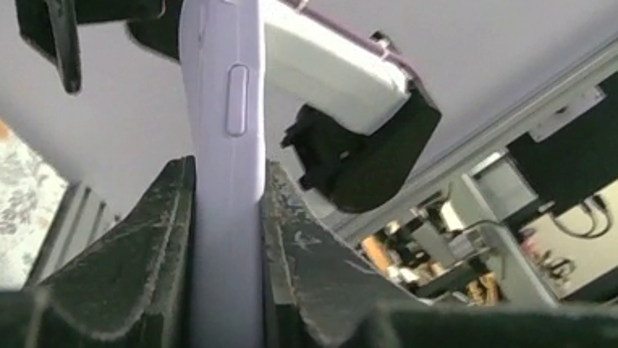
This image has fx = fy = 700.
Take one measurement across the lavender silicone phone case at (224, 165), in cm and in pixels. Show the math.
Actual size ≈ 1.2 cm
Edges: (197, 166), (265, 165)
Size in the image = sqrt((265 - 197)^2 + (166 - 165)^2) = 68 px
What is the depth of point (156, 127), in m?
0.951
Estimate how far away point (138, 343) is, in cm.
6.1
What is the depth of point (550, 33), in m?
0.888
